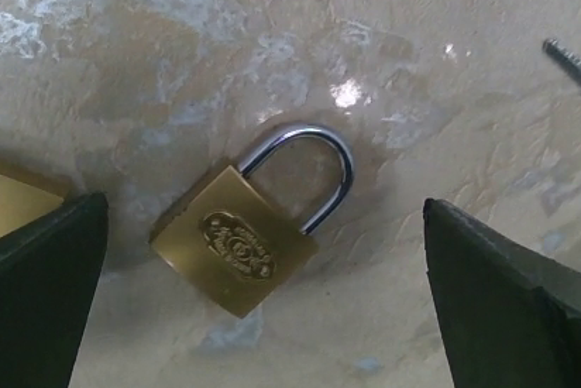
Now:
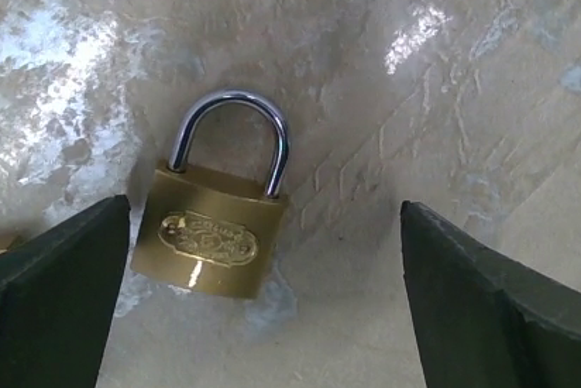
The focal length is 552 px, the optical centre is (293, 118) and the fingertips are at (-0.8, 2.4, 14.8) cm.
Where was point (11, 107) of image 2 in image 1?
[120, 42]
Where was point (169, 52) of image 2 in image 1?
[287, 70]
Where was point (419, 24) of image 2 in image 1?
[477, 148]
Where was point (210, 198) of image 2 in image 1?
[262, 212]
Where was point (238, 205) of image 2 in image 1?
[282, 229]
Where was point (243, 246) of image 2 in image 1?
[265, 267]
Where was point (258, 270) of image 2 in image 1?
[260, 293]
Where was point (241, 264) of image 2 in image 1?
[254, 283]
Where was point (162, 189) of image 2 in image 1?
[225, 186]
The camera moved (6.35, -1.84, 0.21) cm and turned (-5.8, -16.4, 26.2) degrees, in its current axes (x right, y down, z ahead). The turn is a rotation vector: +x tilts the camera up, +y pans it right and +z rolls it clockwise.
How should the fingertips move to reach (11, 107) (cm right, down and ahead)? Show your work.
In image 1: (120, 42)
Lens distortion: small
With the camera's turn undone = (120, 42) rotated by (5.8, 16.4, -26.2) degrees = (250, 38)
Parallax in x = 250 - 11 = 239 px
Pixels from centre = 250 - 293 = -43 px
Depth = (focal length * move right - pixels from centre * move ahead) / parallax = (552 * 6.35 - (-43) * 0.21) / 239 = (3505.2 - (-9.03)) / 239 = 3514.23 / 239 = 14.7 cm
Right of the camera = (x - centre x) * depth / focal length = (11 - 293) * 14.7 / 552 = -7.5 cm
Down from the camera = (y - centre y) * depth / focal length = (107 - 118) * 14.7 / 552 = -0.3 cm
Offset = (right, down, depth) - fingertips = (-7.5, -0.3, 14.7) - (-0.8, 2.4, 14.8) = (-6.7, -2.7, -0.1) cm
Between the fingers? no
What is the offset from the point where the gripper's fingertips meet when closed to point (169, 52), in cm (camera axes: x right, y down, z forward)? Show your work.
In image 1: (287, 70)
Lens distortion: small
With the camera's turn undone = (287, 70) rotated by (5.8, 16.4, -26.2) degrees = (409, -17)
Parallax in x = 409 - 169 = 240 px
Pixels from centre = 409 - 293 = 116 px
Depth = (focal length * move right - pixels from centre * move ahead) / parallax = (552 * 6.35 - 116 * 0.21) / 240 = (3505.2 - 24.36) / 240 = 3480.84 / 240 = 14.5 cm
Right of the camera = (x - centre x) * depth / focal length = (169 - 293) * 14.5 / 552 = -3.3 cm
Down from the camera = (y - centre y) * depth / focal length = (52 - 118) * 14.5 / 552 = -1.7 cm
Offset = (right, down, depth) - fingertips = (-3.3, -1.7, 14.5) - (-0.8, 2.4, 14.8) = (-2.5, -4.1, -0.3) cm
Between the fingers? no
